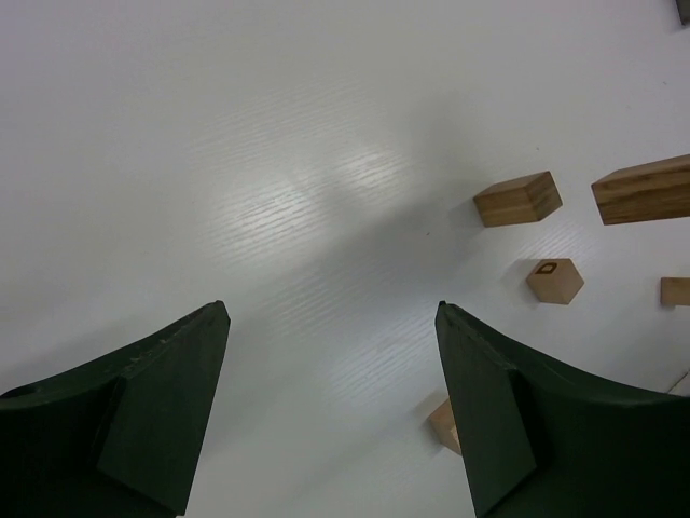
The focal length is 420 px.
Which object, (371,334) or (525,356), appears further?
(371,334)

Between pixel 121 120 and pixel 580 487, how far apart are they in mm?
286

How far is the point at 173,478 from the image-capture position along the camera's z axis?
0.102 meters

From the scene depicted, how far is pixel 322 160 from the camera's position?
309 mm

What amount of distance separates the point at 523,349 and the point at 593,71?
44.7 cm

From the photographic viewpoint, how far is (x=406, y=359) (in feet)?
1.093

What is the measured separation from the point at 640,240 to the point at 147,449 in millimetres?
517

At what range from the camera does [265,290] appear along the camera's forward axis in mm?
289

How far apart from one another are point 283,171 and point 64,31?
149 mm

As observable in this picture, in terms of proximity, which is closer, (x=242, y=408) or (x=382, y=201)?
(x=242, y=408)

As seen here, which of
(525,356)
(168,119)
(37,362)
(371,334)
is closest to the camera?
(525,356)

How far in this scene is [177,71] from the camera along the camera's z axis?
26.9cm

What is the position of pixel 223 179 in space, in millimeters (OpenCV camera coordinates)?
(-83, -53, 280)

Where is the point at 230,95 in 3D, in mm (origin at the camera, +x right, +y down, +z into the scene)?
(-80, -110, 282)

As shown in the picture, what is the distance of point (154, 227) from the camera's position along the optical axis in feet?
0.860

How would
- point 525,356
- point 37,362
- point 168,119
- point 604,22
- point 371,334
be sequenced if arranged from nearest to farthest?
point 525,356 < point 37,362 < point 168,119 < point 371,334 < point 604,22

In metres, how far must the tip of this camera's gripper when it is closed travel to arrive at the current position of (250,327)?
0.151

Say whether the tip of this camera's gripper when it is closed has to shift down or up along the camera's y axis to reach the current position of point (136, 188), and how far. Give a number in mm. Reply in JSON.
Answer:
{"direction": "up", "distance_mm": 62}

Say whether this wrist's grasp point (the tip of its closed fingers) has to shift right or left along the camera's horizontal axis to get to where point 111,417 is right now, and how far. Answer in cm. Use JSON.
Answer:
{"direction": "left", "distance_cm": 3.7}

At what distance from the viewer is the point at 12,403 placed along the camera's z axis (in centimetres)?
6.2

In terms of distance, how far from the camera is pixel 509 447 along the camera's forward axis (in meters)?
0.082

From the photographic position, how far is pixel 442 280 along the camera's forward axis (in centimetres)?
34.9

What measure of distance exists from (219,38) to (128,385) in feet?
0.874

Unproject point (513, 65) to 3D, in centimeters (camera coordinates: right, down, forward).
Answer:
(15.2, -17.9, 38.6)

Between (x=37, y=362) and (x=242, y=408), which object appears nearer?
(x=37, y=362)

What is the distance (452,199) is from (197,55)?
0.219 m

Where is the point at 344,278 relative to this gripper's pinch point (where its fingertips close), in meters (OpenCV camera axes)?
(0.003, -0.004, 0.164)
